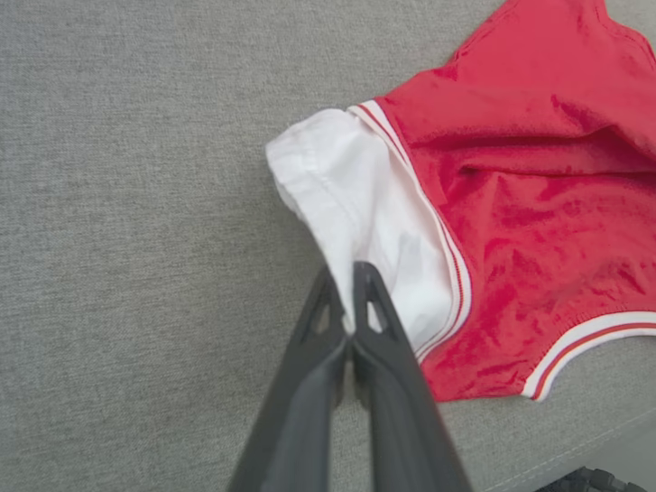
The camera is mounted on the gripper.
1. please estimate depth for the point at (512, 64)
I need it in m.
0.293 metres
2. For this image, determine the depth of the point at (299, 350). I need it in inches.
3.1 inches
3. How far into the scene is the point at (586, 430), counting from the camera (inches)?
9.8 inches
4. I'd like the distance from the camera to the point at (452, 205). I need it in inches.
9.3 inches
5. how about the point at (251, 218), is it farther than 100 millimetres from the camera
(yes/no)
yes
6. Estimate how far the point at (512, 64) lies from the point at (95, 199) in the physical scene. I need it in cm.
26.7 centimetres
